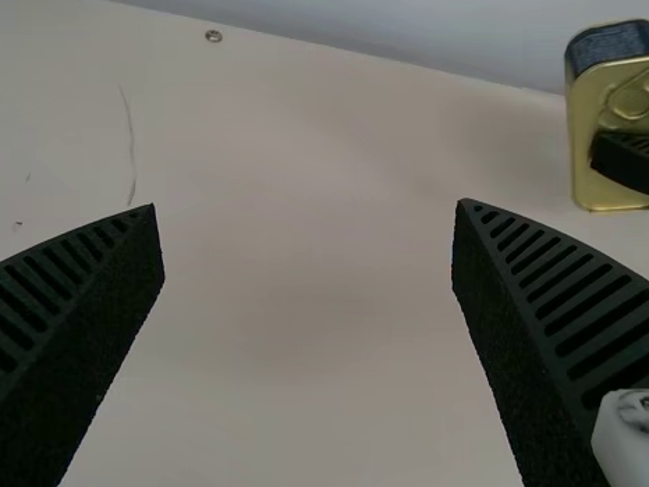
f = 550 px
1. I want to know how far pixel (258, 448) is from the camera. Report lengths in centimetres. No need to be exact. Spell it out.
twenty-eight centimetres
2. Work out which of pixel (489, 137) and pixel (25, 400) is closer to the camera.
pixel (25, 400)
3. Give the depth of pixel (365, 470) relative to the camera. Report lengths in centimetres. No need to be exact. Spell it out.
twenty-nine centimetres
